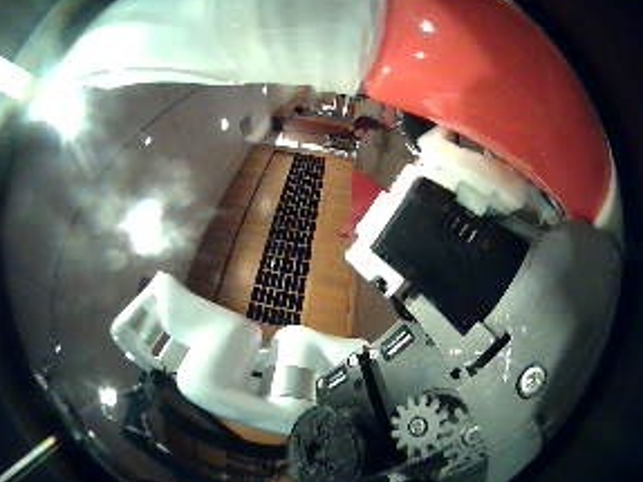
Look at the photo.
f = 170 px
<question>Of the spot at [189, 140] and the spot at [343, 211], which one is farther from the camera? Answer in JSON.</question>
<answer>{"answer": "spot at [343, 211]"}</answer>
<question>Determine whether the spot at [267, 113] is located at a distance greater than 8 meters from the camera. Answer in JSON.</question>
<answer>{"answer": false}</answer>
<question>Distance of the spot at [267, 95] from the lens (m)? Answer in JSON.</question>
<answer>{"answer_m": 3.52}</answer>
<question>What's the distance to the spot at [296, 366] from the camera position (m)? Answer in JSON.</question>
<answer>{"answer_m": 0.20}</answer>
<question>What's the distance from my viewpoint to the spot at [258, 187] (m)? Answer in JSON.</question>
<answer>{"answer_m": 3.61}</answer>
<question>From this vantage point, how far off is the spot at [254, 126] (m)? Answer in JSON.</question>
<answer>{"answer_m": 3.62}</answer>
